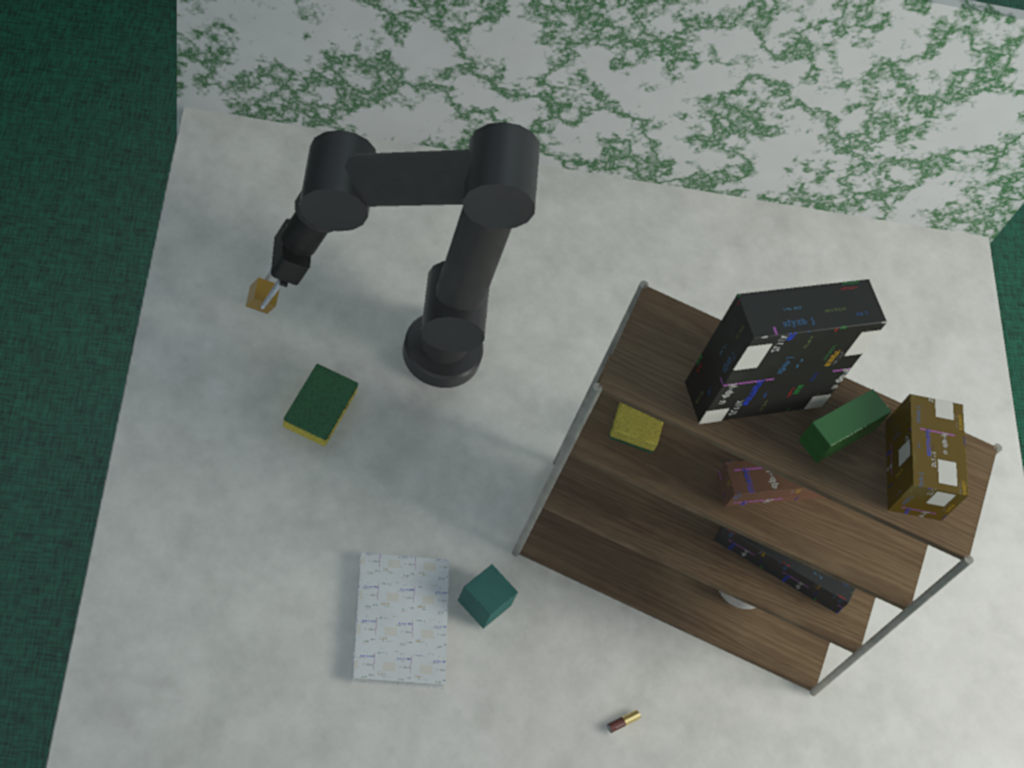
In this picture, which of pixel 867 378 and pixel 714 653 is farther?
pixel 867 378

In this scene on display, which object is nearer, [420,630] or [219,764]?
[219,764]

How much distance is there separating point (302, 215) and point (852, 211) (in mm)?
1085

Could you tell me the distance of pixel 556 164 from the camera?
2.59 metres

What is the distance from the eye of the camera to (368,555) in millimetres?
2142

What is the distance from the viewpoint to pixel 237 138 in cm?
249.0

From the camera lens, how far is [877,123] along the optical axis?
245.7cm

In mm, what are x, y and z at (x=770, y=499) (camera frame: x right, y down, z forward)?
(339, 152, 1928)

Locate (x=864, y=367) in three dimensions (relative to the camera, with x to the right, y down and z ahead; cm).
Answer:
(60.2, -2.8, 250.9)

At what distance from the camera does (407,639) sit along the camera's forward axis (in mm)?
2090

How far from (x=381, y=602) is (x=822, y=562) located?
62.9 centimetres

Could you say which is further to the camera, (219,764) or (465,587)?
(465,587)

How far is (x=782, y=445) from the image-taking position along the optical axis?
178.8 cm

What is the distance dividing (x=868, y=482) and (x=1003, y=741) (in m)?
0.67

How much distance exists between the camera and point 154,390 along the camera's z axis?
2.23 metres

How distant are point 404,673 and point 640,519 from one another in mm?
396

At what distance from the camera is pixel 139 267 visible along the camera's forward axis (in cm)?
331.6

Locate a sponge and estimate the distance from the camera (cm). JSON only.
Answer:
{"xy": [320, 405], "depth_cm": 223.8}

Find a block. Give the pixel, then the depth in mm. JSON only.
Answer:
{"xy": [260, 295], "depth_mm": 2224}
